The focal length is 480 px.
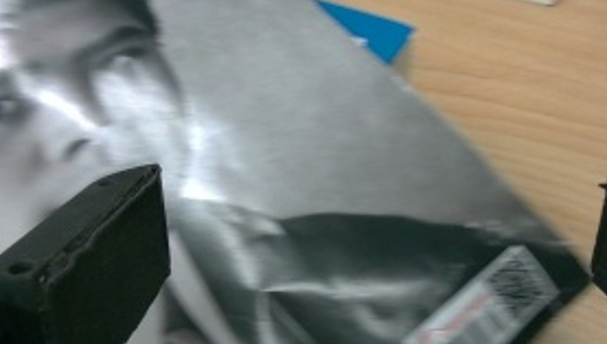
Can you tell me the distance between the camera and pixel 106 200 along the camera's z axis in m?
0.076

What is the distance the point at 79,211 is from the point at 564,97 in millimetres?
189

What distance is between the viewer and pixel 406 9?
0.791ft

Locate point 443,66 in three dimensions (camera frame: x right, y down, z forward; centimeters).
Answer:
(6.5, -4.9, 21.4)

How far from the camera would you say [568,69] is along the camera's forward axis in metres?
0.200

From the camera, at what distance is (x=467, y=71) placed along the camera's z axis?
21.0 centimetres

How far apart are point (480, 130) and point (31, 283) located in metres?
0.171

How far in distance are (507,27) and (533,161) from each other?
7.9cm

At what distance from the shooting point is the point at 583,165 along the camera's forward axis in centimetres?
17.3

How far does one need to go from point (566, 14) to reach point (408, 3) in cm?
7.7

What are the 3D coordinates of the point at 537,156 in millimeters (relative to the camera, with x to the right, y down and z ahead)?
(91, -6, 178)

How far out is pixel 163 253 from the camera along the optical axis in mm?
87

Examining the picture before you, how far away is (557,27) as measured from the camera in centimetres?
21.5

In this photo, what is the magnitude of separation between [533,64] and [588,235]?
85 mm

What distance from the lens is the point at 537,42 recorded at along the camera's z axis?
8.35 inches

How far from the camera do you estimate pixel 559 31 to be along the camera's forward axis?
0.699ft

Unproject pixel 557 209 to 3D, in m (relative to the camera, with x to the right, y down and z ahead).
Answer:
(0.091, 0.013, 0.165)
